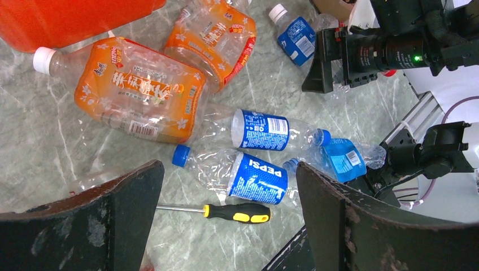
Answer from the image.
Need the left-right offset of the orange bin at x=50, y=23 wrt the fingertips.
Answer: left by 21.6 cm
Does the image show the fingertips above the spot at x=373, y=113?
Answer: no
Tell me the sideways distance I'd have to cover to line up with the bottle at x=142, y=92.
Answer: left by 11.2 cm
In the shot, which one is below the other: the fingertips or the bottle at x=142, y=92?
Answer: the fingertips
